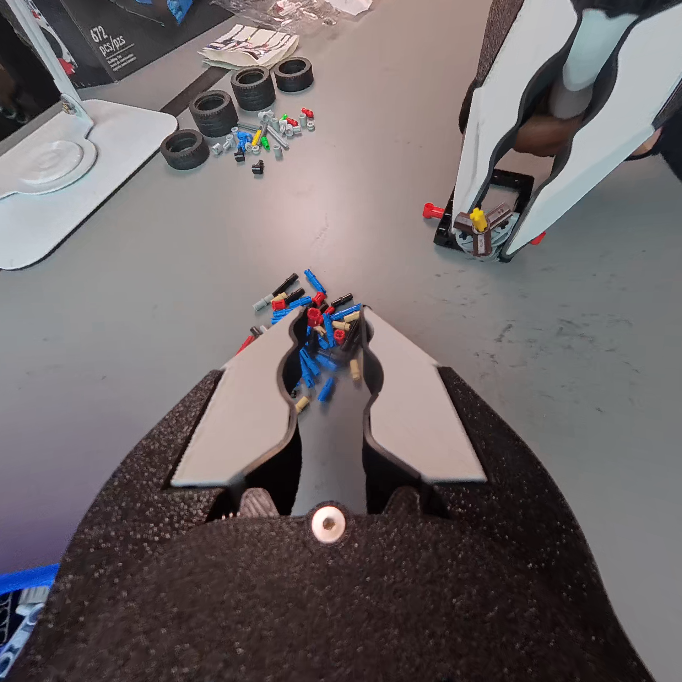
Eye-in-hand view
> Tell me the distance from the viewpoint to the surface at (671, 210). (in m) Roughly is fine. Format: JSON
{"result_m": 0.21}
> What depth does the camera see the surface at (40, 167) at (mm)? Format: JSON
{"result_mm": 281}
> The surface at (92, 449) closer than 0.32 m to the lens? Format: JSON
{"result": true}
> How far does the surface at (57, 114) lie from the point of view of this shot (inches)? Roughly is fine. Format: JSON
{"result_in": 13}
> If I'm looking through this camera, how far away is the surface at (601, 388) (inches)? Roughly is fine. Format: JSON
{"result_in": 7}
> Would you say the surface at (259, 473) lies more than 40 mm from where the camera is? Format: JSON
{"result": true}
